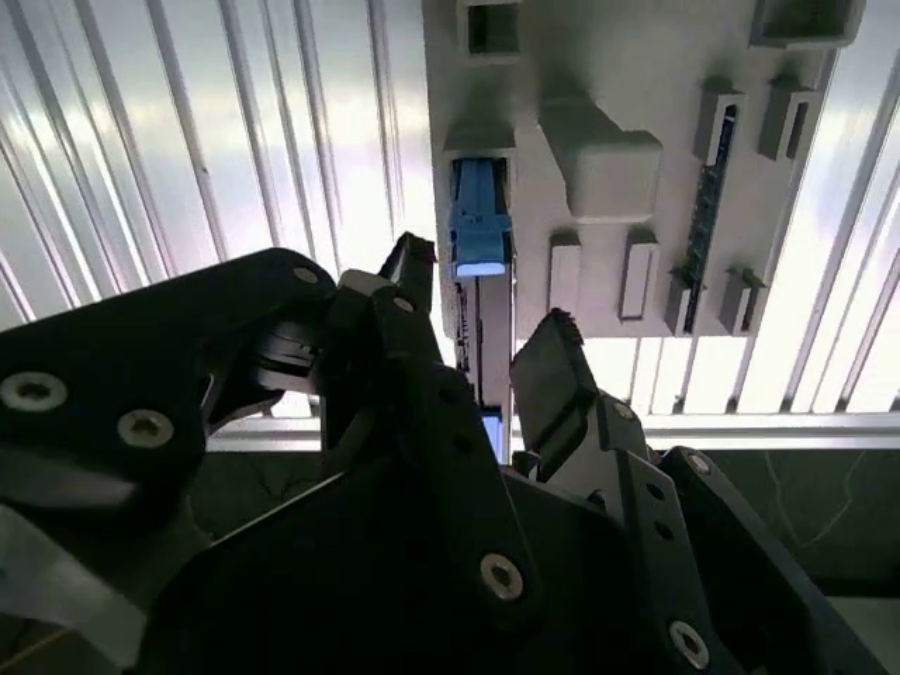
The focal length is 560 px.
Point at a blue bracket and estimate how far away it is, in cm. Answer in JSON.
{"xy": [480, 231], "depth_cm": 20.1}
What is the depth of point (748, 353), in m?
0.40
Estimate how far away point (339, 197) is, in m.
0.35
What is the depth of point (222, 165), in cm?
34.3
